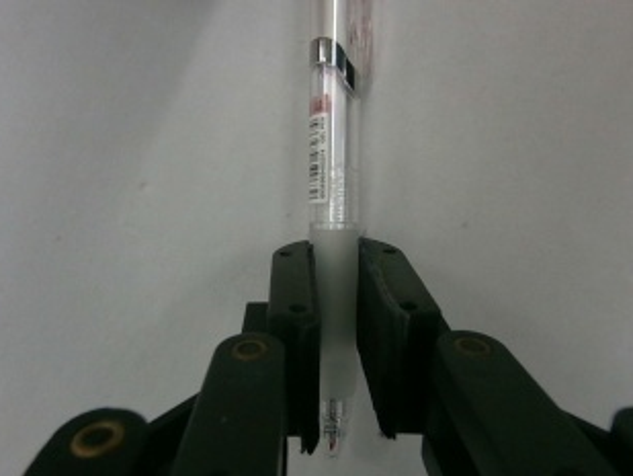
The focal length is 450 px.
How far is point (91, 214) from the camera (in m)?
0.12
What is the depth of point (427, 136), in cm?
11.2
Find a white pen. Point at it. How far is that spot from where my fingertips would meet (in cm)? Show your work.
Where the fingertips would meet: pixel (335, 276), depth ≈ 11.4 cm
White pen: pixel (328, 124), depth ≈ 9.1 cm
Ahead = object depth − fingertip depth = 9.1 − 11.4 = -2.3 cm
Right of the fingertips ≈ -0.3 cm
Down from the fingertips ≈ -3.2 cm
Total distance = √(ahead² + right² + down²) = √((-2.3)² + (-0.3)² + (-3.2)²) = 4.0 cm
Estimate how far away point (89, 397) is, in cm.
11.5
